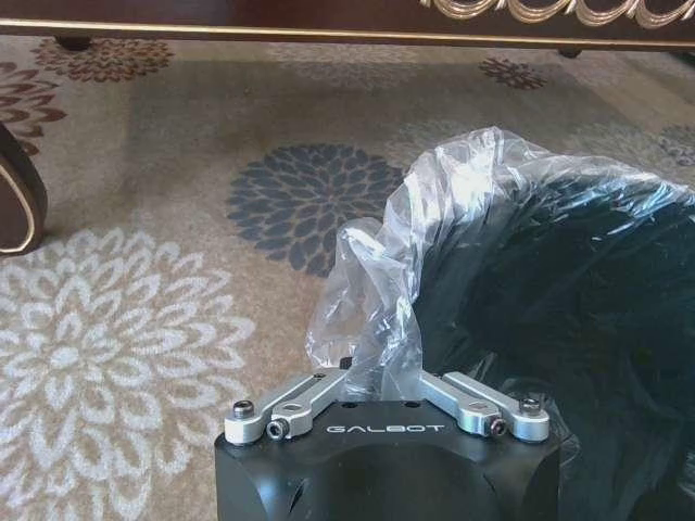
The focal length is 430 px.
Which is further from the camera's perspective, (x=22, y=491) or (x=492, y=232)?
(x=22, y=491)

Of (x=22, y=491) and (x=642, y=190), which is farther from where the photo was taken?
(x=22, y=491)

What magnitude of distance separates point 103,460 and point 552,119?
1.214 metres

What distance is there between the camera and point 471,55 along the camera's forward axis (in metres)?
1.367

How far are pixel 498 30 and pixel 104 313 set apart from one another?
0.653 meters

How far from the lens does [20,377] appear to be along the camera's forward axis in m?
0.501

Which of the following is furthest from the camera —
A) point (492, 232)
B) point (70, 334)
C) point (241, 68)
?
point (241, 68)

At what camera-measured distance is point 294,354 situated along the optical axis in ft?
1.873

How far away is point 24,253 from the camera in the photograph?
2.027 ft

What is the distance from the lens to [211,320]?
58.7cm

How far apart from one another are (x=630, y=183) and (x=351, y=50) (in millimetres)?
1234

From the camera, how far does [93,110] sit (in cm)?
88.1

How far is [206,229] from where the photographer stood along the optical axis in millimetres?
700

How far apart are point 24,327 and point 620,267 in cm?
64.7

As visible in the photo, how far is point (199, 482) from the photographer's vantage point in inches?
17.86

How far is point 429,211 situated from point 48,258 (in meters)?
0.645

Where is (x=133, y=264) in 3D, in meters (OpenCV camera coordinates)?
(-0.320, -0.003, 0.632)

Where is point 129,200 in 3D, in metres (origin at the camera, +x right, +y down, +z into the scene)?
(-0.370, -0.112, 0.720)

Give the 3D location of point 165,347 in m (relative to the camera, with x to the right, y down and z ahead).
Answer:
(-0.237, 0.105, 0.552)

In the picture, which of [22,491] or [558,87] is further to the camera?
[558,87]

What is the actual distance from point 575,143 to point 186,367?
1.030 meters

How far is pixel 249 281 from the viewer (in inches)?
25.21

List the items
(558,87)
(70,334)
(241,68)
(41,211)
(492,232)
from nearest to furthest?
(492,232)
(70,334)
(41,211)
(241,68)
(558,87)
